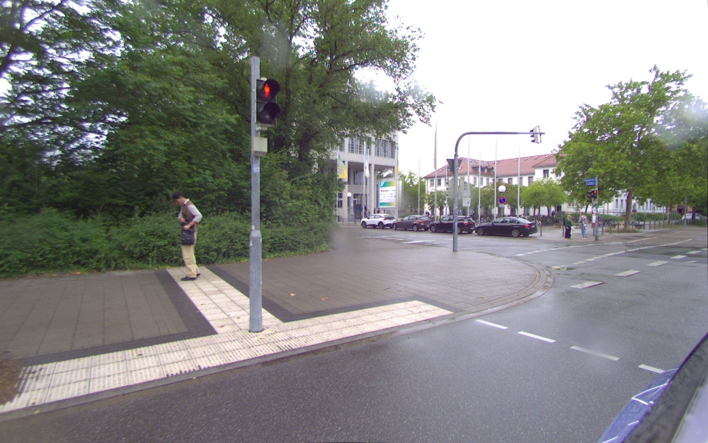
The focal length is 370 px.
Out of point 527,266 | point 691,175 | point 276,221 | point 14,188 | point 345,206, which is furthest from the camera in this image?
point 345,206

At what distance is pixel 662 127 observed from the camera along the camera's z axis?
85.8 feet

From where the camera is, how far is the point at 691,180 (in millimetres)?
30765

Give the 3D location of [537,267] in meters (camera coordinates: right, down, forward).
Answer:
(5.63, 1.44, 10.97)

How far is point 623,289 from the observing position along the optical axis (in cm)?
764

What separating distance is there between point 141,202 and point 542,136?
18.5 meters

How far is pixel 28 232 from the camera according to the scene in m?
7.91

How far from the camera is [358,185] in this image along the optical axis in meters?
63.8

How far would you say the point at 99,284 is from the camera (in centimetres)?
718

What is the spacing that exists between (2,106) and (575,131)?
37.4m

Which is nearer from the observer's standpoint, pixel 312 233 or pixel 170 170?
pixel 170 170

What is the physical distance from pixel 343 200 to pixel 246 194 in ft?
144

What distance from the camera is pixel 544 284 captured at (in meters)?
8.46

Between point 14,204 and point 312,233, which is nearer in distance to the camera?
point 14,204

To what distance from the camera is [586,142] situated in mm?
26902

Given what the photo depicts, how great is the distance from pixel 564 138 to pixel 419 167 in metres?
28.1

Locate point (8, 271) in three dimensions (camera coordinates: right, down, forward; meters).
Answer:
(-7.12, 1.09, 7.64)

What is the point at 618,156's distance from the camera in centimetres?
2657

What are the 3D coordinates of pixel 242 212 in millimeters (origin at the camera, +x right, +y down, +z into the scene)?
(-3702, -177, 12685)

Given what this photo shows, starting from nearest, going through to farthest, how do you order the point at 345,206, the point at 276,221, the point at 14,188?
the point at 14,188 < the point at 276,221 < the point at 345,206

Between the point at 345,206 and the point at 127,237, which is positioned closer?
the point at 127,237

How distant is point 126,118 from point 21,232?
146 inches

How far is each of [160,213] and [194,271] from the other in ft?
12.4
